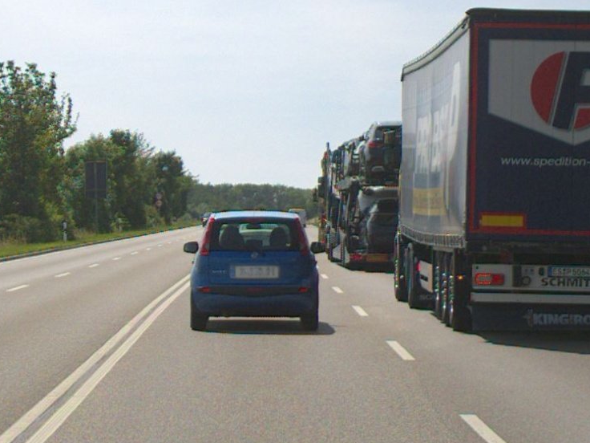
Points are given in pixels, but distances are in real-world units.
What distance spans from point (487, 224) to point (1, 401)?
38.4 feet

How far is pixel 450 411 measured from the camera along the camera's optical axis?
2168 centimetres

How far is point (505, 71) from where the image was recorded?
32.4 metres

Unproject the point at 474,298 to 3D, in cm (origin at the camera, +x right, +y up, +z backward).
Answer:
(238, -102, -3665)

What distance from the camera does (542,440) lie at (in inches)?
745

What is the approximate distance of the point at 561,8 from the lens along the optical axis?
107 feet

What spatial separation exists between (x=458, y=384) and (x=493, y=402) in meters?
2.51

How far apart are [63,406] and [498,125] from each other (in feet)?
38.8

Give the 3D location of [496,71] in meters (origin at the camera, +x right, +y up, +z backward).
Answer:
(2.35, 1.74, -32.32)

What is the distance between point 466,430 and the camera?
19.7 metres

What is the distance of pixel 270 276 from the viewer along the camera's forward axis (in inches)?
1346

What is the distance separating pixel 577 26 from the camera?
108ft

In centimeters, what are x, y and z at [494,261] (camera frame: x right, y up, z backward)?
(252, -50, -3491)

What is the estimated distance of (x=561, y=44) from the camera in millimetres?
32739

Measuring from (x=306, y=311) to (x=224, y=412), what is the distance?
13177 millimetres

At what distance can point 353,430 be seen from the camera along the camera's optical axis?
19.6 metres

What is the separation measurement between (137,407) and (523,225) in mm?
11885

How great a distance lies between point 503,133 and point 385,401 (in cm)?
1049
